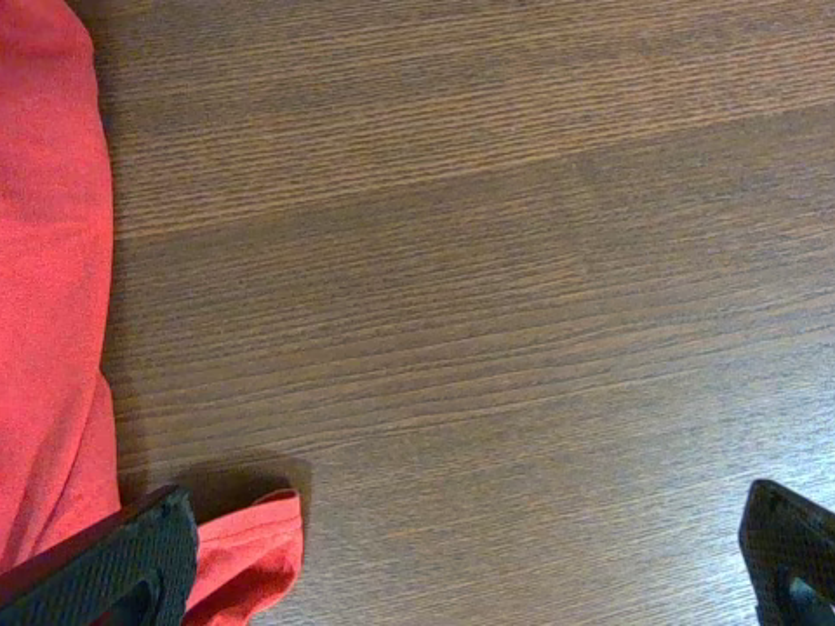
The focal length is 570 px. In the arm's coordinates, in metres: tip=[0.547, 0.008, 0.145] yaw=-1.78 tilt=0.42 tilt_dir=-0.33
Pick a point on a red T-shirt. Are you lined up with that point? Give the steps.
Red T-shirt: pixel (2, 261)
Going straight down, the gripper lands at: (451, 376)
Error right in the image ~ -0.172 m
Error up in the image ~ 0.046 m
Image right, in the arm's axes = (cos(yaw), sin(yaw)) = (cos(-1.78), sin(-1.78)) = (-0.208, -0.978)
Image up, in the arm's axes = (-sin(yaw), cos(yaw)) = (0.978, -0.208)
Move = error right * image right + error up * image up = -0.172 * (-0.208, -0.978) + 0.046 * (0.978, -0.208) = (0.081, 0.159) m
New position = tip + move = (0.547, 0.008) + (0.081, 0.159) = (0.628, 0.167) m
Distance to move = sqrt(0.081**2 + 0.159**2) = 0.178 m
Lined up (within 0.02 m)? 0.178 >= 0.02, so no
